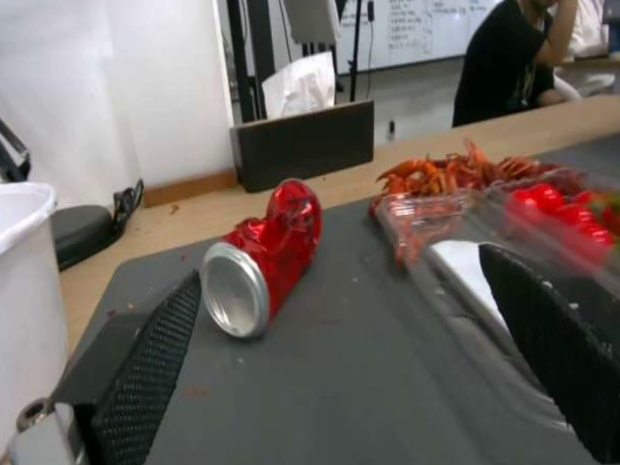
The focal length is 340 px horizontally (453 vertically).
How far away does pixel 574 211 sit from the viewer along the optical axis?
301 millimetres

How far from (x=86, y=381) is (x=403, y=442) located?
161mm

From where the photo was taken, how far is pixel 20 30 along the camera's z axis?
58.4cm

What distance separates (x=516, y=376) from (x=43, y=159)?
782mm

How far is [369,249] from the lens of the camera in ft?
1.264

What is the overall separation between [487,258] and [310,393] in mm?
144

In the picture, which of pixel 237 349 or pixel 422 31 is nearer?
pixel 237 349

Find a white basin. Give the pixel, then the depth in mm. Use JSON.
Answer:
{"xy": [12, 283], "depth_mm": 207}

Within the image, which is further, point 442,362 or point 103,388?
point 442,362

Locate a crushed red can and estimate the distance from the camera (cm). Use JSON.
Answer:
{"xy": [269, 256], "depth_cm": 29.8}

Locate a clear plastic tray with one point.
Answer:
(530, 222)

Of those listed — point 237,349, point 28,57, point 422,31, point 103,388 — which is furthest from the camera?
point 422,31

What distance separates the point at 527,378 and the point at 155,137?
632 mm

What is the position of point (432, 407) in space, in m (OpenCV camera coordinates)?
(0.072, 0.078, 0.198)

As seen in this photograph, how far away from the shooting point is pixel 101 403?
6.9cm

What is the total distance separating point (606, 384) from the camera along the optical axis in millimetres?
70

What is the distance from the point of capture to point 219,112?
0.622 meters

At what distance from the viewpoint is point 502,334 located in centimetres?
23.2

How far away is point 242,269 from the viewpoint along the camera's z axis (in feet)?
0.883

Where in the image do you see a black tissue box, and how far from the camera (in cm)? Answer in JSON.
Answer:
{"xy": [302, 142], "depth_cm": 59.2}

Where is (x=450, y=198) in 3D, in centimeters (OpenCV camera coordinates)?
(15.7, -2.8, 38.0)
